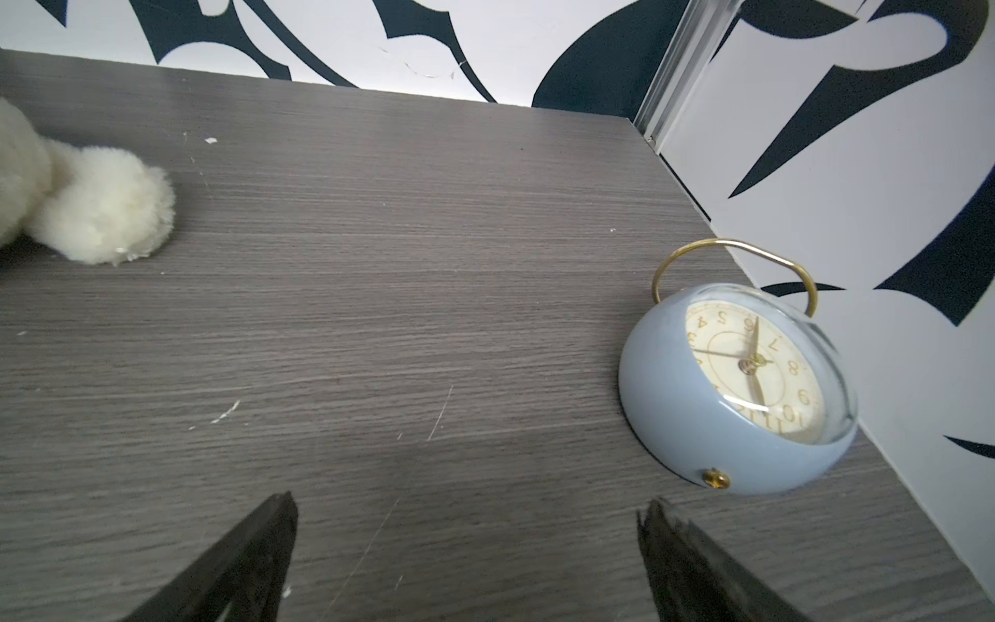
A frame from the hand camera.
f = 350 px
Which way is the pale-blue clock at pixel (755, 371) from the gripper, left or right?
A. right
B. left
A
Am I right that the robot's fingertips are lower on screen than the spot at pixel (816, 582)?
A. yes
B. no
B
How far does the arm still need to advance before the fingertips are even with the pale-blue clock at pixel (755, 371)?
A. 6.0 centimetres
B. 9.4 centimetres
A
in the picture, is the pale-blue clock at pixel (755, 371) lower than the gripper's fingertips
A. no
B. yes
A
